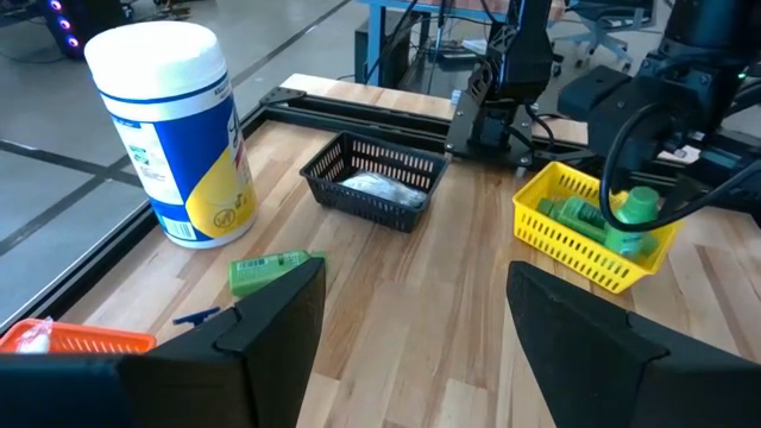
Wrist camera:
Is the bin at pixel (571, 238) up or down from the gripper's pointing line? down
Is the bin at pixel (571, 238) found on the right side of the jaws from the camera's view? yes
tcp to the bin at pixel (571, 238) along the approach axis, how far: 28 centimetres
